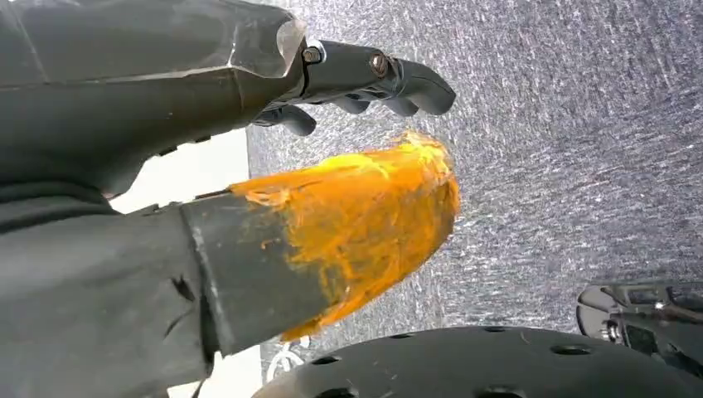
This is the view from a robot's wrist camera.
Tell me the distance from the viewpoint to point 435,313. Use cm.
That's 68.8 cm.
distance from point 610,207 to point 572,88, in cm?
I get 17.9 cm.
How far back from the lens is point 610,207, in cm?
47.2 cm.
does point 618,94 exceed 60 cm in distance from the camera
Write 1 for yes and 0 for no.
0
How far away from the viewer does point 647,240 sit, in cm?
Point 647,240 sits about 44.2 cm away.
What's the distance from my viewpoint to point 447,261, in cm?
Somewhere near 67.2 cm.
